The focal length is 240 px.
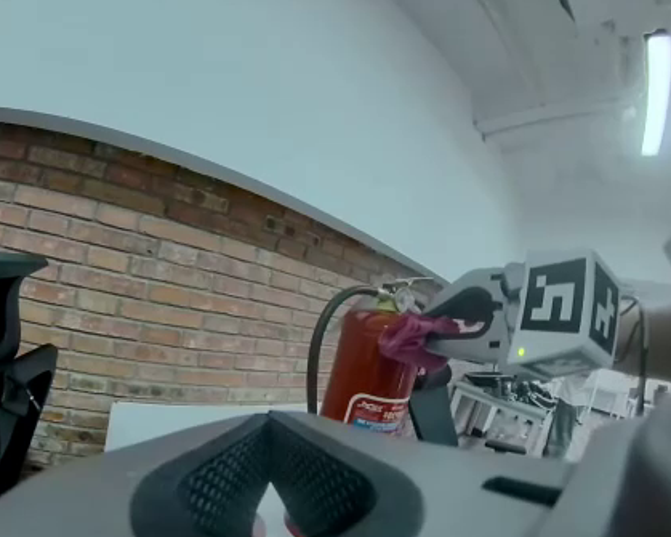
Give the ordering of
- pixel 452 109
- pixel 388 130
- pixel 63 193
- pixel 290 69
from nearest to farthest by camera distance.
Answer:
1. pixel 63 193
2. pixel 290 69
3. pixel 388 130
4. pixel 452 109

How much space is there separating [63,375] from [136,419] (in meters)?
0.245

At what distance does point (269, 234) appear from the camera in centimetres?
77.5

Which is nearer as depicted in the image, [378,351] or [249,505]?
[249,505]

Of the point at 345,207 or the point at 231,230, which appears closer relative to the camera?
the point at 231,230

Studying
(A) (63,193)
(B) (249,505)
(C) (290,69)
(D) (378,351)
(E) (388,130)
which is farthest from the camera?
(E) (388,130)

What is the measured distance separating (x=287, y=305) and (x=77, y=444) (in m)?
0.831

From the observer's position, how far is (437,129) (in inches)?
52.07

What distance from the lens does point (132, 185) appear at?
48.3 centimetres

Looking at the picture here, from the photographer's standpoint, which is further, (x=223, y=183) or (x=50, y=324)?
(x=223, y=183)

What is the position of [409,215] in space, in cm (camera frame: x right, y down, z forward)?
(32.1, -22.7, 107.2)

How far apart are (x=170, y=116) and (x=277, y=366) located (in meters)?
0.824

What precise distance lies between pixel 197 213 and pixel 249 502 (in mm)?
698

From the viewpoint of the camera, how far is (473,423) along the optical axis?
2659 mm

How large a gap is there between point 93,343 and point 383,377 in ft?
2.261

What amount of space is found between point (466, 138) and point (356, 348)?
1.939 m

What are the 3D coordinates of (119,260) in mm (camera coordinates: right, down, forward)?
(-546, -35, 462)

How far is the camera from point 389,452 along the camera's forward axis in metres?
0.068

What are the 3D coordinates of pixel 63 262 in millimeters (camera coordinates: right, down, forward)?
(-656, -38, 358)

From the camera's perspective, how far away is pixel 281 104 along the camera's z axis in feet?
2.069

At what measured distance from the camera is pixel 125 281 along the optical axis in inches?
18.62

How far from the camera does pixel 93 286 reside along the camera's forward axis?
1.354ft

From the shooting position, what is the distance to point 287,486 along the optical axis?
0.260 feet
